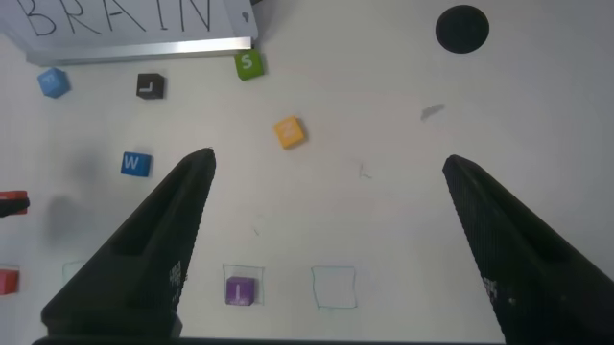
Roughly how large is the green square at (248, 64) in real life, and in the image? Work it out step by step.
Real size: about 3.4 cm
Edge pixels: (245, 50), (252, 77)
Apparent size = sqrt((252 - 245)^2 + (77 - 50)^2) = 28 px
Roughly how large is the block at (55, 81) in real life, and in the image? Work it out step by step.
Real size: about 3.7 cm
Edge pixels: (41, 89), (66, 76)
Apparent size = sqrt((66 - 41)^2 + (89 - 76)^2) = 28 px
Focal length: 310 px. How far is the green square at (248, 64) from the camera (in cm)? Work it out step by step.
Distance from the camera = focal length * real size / apparent size = 310 * 3.4 / 28 = 37.6 cm
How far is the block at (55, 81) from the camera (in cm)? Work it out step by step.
Distance from the camera = focal length * real size / apparent size = 310 * 3.7 / 28 = 41.0 cm
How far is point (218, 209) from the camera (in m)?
0.391
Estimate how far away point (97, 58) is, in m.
0.418
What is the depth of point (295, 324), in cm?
36.5
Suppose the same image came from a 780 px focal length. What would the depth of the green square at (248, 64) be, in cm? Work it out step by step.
Distance from the camera = focal length * real size / apparent size = 780 * 3.4 / 28 = 94.7 cm
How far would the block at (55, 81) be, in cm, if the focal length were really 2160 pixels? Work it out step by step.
Distance from the camera = focal length * real size / apparent size = 2160 * 3.7 / 28 = 285.4 cm
